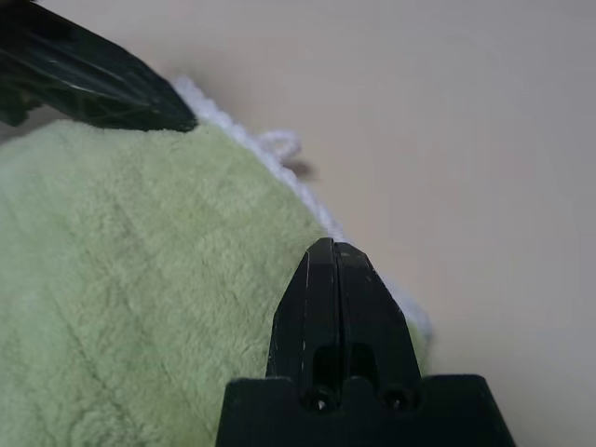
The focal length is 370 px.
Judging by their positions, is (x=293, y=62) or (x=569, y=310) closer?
(x=569, y=310)

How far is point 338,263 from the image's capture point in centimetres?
13.5

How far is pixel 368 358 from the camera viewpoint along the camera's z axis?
0.321 ft

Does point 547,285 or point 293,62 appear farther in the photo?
point 293,62

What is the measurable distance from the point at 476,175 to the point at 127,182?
169mm

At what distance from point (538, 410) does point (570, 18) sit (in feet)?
1.01

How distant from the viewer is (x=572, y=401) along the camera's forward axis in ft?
0.39

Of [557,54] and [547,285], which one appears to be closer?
[547,285]

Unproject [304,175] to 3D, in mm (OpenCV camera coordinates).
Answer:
(5, -23, 175)

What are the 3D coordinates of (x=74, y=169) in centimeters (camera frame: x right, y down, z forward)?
(-10.7, -2.7, 17.9)

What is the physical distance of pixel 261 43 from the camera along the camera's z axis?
25.0cm

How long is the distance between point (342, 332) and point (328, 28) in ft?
0.78

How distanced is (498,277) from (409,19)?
0.22 m

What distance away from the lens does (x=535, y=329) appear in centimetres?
13.3

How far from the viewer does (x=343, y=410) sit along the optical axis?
0.254 ft

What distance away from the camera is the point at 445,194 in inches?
6.74

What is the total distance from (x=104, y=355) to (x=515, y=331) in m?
0.15

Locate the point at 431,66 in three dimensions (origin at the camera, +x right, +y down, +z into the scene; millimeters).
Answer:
(89, -103, 238)

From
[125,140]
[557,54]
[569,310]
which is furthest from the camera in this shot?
[557,54]

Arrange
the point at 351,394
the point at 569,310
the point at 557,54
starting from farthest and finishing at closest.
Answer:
the point at 557,54
the point at 569,310
the point at 351,394

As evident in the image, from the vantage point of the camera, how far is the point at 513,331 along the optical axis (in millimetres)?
132

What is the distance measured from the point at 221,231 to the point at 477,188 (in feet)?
0.40

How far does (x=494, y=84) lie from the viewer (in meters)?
0.23
